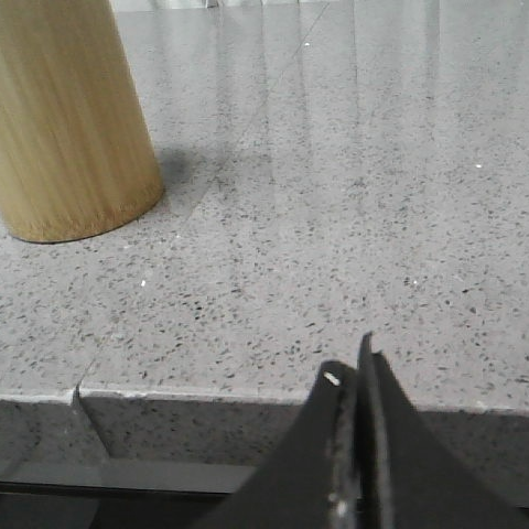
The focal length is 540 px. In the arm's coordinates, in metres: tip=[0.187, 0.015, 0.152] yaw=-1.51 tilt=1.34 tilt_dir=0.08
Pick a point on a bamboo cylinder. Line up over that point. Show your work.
Bamboo cylinder: pixel (63, 117)
Spot straight below the gripper: (376, 522)
Offset right in the image ≈ -0.120 m
Offset up in the image ≈ 0.147 m
Image right, in the arm's axes = (cos(yaw), sin(yaw)) = (cos(-1.51), sin(-1.51)) = (0.061, -0.998)
Image up, in the arm's axes = (-sin(yaw), cos(yaw)) = (0.998, 0.061)
Move = offset right * image right + offset up * image up = -0.120 * (0.061, -0.998) + 0.147 * (0.998, 0.061) = (0.139, 0.129) m
New position = tip + move = (0.187, 0.015) + (0.139, 0.129) = (0.326, 0.144) m
Distance to move = sqrt(0.139^2 + 0.129^2) = 0.190 m
Already lined up (within 0.02 m)? 0.190 >= 0.02, so no
